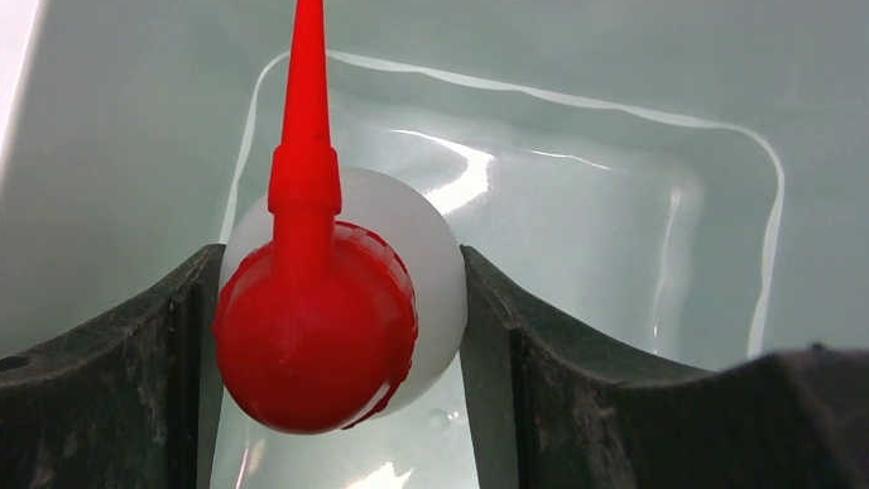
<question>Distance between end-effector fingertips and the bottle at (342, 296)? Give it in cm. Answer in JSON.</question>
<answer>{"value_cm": 7.4}</answer>
